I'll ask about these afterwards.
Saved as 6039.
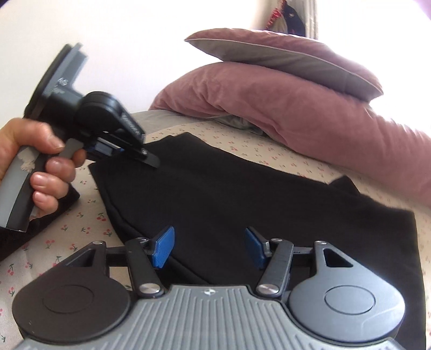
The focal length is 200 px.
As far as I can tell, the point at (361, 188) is 0.323 metres from the camera.
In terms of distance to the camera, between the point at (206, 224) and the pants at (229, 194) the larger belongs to the pants at (229, 194).
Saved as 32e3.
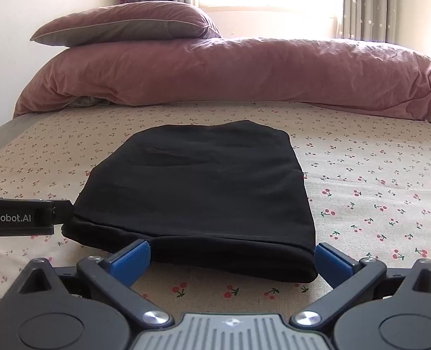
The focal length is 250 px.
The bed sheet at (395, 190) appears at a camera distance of 0.294 metres.
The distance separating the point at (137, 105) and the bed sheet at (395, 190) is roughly 0.579 metres.
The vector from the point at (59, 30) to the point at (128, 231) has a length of 0.806 metres.
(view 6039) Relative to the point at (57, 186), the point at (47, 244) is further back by 0.030 metres.
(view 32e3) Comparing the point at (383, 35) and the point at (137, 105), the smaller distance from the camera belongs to the point at (137, 105).
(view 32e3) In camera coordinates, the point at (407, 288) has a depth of 0.056 metres.
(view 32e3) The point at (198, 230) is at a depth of 0.186 metres.
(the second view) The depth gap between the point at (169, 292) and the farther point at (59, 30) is 0.437 metres.
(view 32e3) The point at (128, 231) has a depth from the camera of 0.178 metres.
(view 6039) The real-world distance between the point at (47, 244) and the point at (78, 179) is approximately 0.144 metres.
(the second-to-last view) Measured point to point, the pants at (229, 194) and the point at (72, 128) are 0.198 metres apart.
